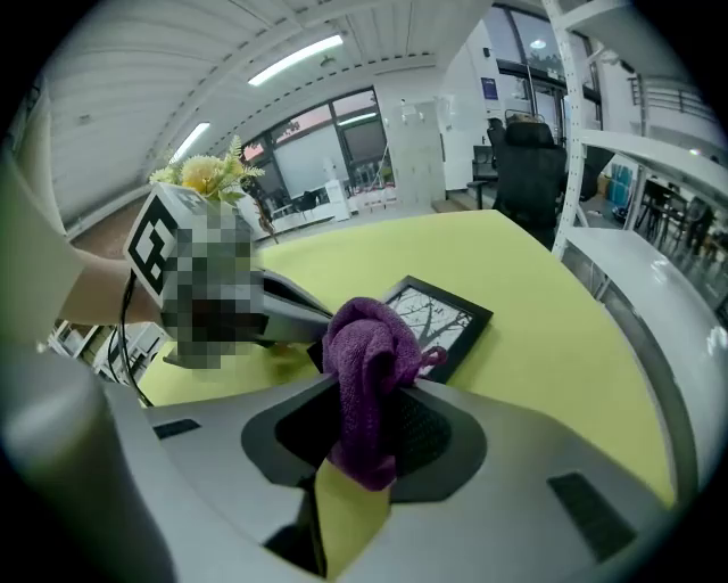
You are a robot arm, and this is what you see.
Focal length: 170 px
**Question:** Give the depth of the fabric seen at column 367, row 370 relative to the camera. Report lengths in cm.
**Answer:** 8.2 centimetres.

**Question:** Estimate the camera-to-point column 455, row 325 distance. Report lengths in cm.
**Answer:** 15.3 centimetres.

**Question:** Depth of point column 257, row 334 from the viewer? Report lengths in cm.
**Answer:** 12.2 centimetres.

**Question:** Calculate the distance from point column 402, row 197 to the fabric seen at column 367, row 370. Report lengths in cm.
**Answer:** 345.4 centimetres.

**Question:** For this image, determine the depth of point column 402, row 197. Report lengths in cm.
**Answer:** 294.7 centimetres.

